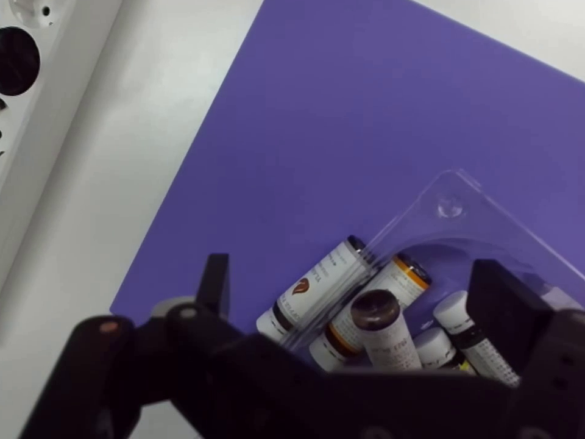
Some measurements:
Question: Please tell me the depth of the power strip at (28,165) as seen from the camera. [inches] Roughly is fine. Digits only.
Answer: 11

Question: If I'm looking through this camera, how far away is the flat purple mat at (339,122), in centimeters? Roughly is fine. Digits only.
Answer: 27

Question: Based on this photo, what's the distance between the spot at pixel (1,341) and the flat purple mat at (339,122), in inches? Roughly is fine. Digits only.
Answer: 11

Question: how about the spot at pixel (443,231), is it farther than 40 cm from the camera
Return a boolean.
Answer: false

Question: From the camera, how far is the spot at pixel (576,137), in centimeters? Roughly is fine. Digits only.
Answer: 25

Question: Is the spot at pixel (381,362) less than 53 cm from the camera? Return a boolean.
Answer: true

